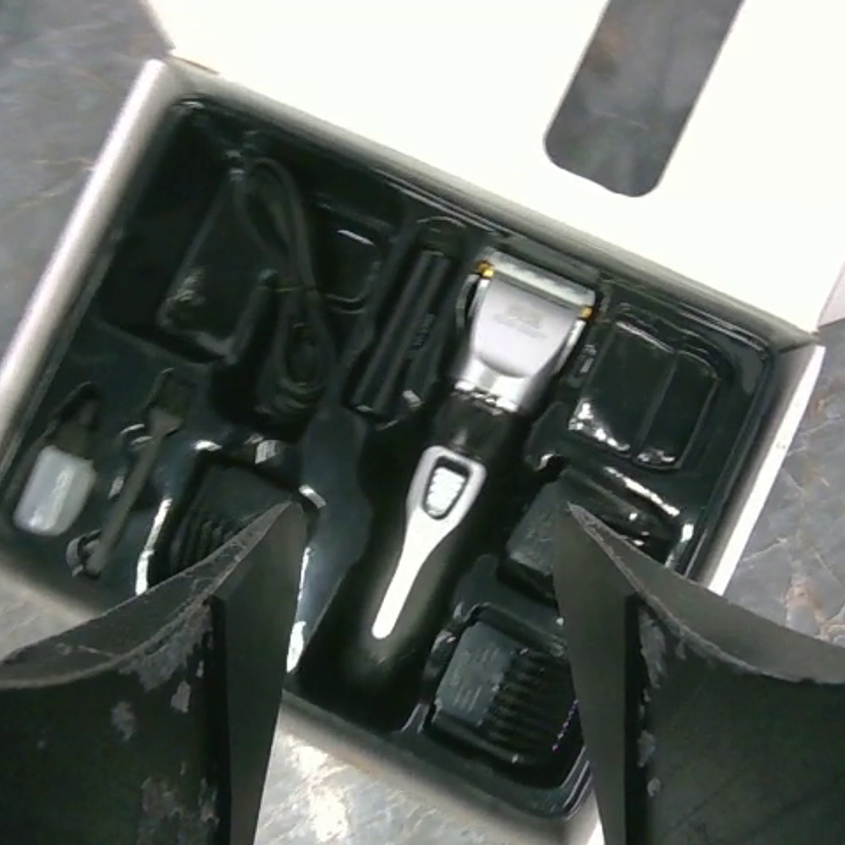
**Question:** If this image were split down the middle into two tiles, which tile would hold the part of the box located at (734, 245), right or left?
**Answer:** Right.

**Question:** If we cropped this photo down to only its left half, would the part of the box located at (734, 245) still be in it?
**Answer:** No.

